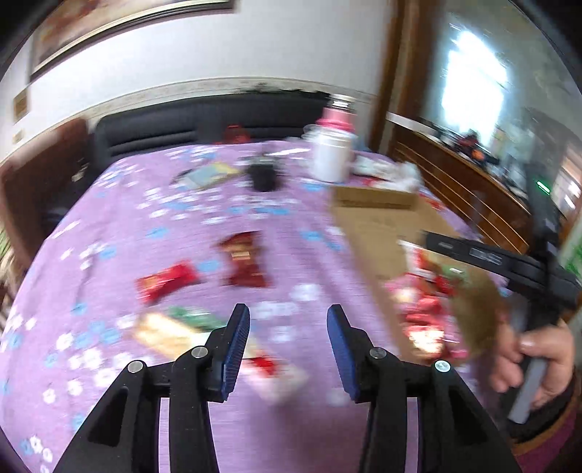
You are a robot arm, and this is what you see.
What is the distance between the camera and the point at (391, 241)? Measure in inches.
12.4 inches
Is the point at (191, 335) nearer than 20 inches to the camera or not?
yes
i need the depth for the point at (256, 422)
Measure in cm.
13.9 centimeters
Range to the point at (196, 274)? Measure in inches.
9.1 inches
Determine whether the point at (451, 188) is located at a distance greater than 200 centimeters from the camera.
no
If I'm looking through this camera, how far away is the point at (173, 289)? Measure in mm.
220 millimeters
